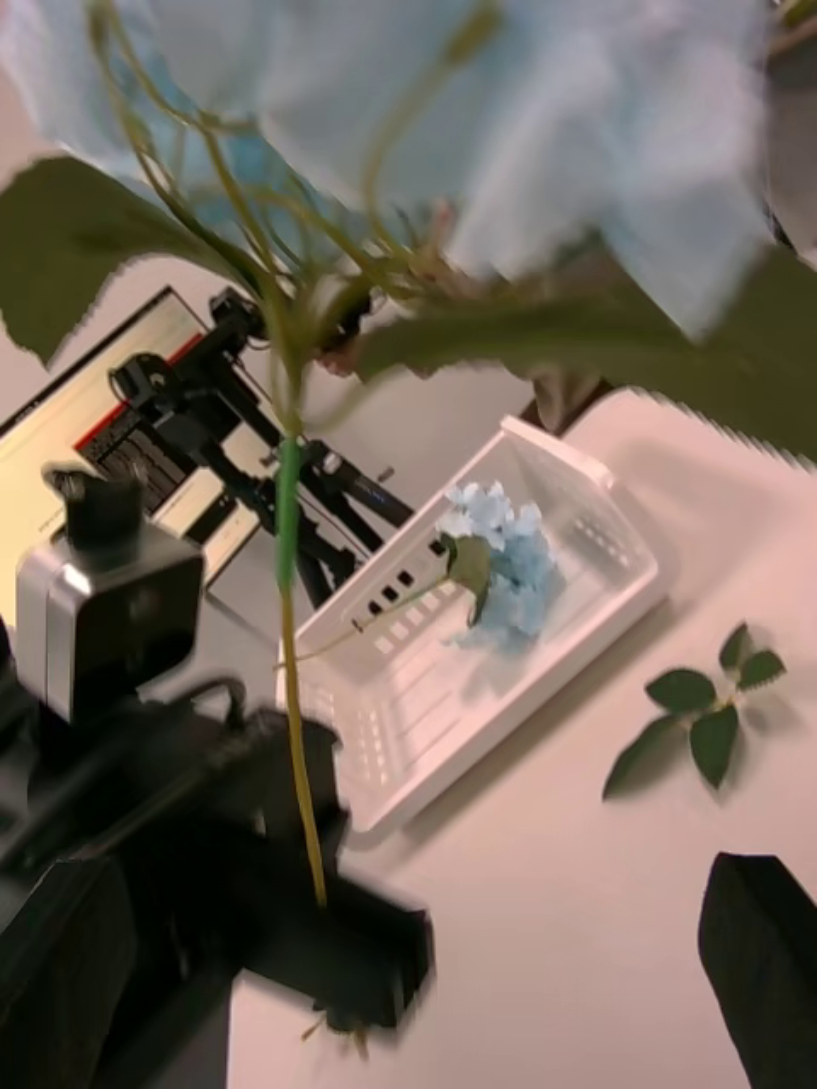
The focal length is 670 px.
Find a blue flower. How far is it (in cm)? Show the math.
Pixel: (523, 584)
Endpoints: (489, 489), (513, 647)
Size in pixels = √((513 - 489)² + (647 - 489)²) = 160 px
True size ≈ 15.2 cm
Distance from the camera = focal length · true size / size in pixels = 670 · 15.2 / 160 = 63.6 cm
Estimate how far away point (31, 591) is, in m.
0.168
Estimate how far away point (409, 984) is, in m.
0.167
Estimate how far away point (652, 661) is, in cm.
50.3
